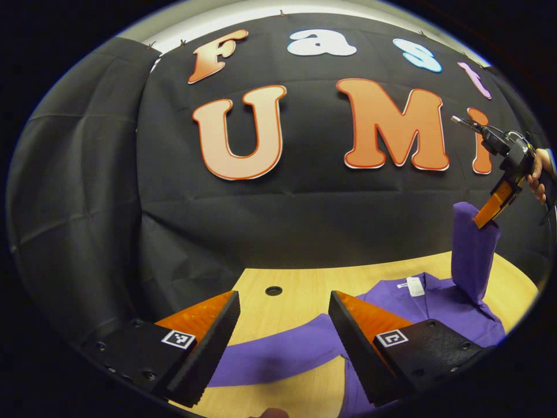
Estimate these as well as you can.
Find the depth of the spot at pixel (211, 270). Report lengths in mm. About 773 millimetres.
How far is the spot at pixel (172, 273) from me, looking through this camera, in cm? I'd estimate 71.2 centimetres.
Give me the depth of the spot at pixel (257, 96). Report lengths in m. Somewhere near 0.484 metres.
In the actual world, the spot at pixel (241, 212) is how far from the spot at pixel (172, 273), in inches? Somewhere around 19.2 inches.
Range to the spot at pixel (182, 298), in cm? The spot at pixel (182, 298) sits about 70.4 centimetres away.
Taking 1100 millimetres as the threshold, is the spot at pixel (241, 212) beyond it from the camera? No
